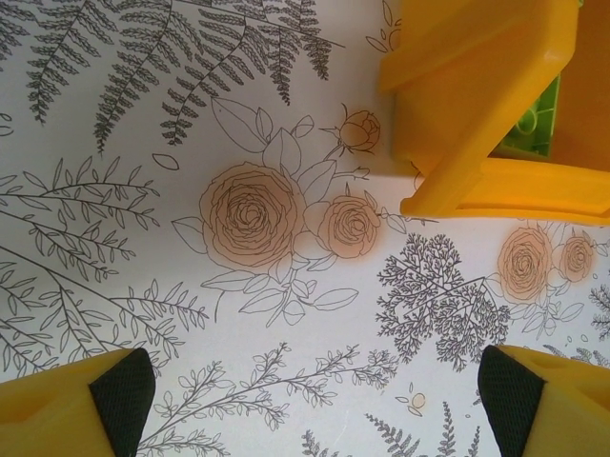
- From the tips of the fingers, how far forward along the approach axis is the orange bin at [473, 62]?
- 5.0 cm
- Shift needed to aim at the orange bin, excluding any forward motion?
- 4.7 cm to the right and 6.9 cm up
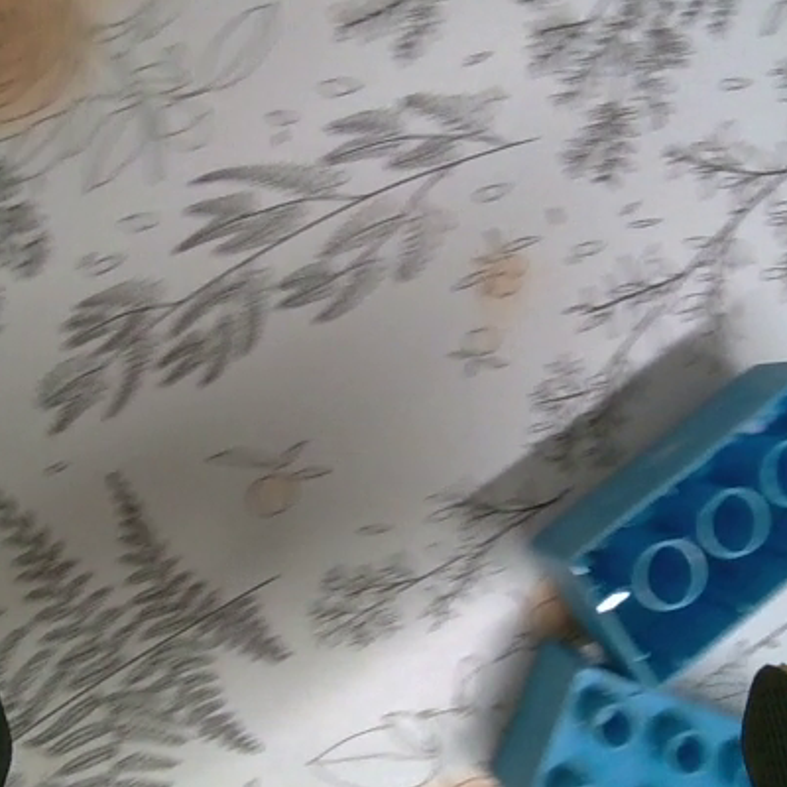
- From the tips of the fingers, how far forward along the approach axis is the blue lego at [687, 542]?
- 4.9 cm
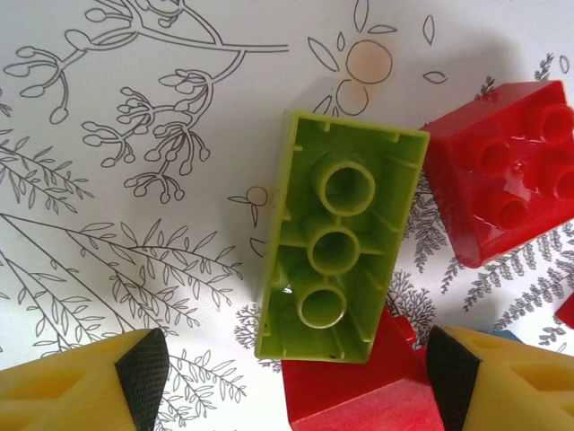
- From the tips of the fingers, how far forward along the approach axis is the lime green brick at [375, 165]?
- 2.1 cm
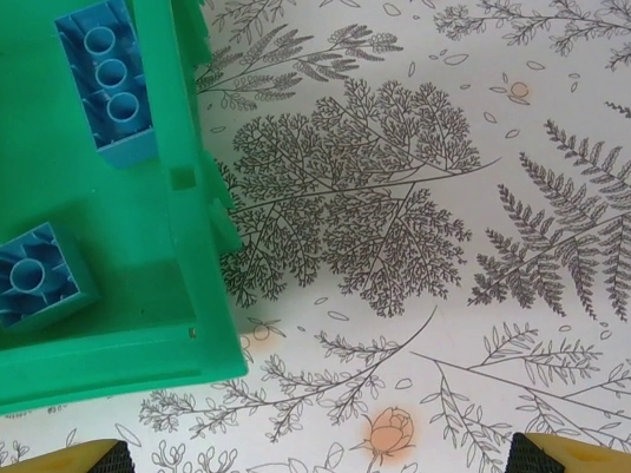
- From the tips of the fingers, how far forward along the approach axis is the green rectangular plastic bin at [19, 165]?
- 13.8 cm
